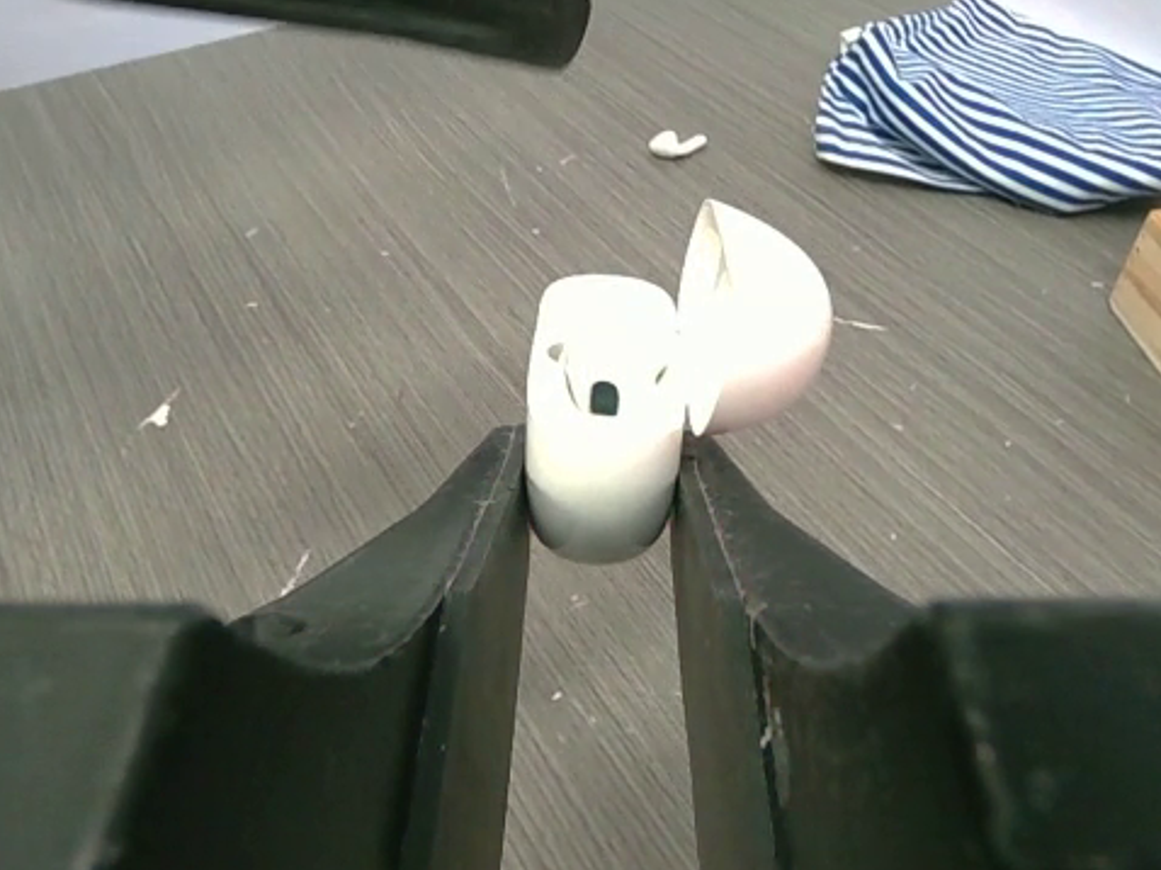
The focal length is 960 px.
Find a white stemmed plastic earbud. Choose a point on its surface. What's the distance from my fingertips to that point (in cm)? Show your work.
Where the fingertips would meet: at (599, 451), depth ≈ 14.9 cm
White stemmed plastic earbud: at (635, 368), depth ≈ 12.3 cm
Ahead = object depth - fingertip depth = 12.3 - 14.9 = -2.6 cm
Right of the fingertips ≈ 0.5 cm
Down from the fingertips ≈ -1.4 cm
Straight-line distance = sqrt(ahead^2 + right^2 + down^2) = sqrt((-2.6)^2 + 0.5^2 + (-1.4)^2) = 3.0 cm
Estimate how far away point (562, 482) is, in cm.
11.7
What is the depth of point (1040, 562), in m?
0.329
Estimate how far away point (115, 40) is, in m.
0.627
